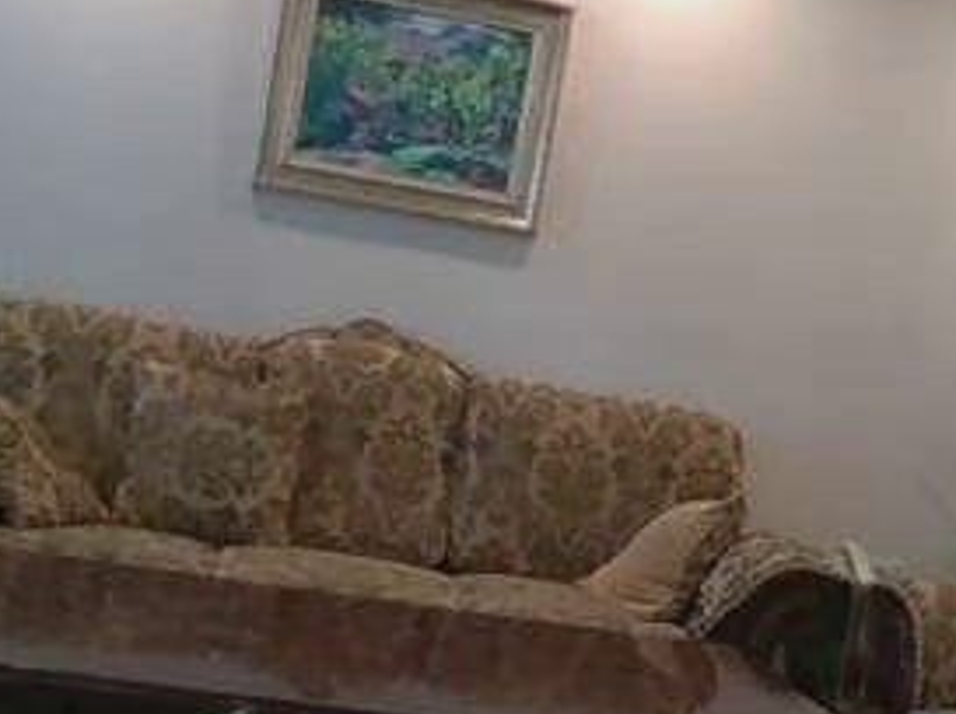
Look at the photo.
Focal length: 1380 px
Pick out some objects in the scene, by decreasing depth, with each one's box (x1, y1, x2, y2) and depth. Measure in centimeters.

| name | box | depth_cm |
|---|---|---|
| floral cushion | [263, 322, 466, 567] | 360.0 |
| floral cushion | [448, 378, 742, 581] | 359.9 |
| floral cushion | [116, 360, 308, 546] | 335.2 |

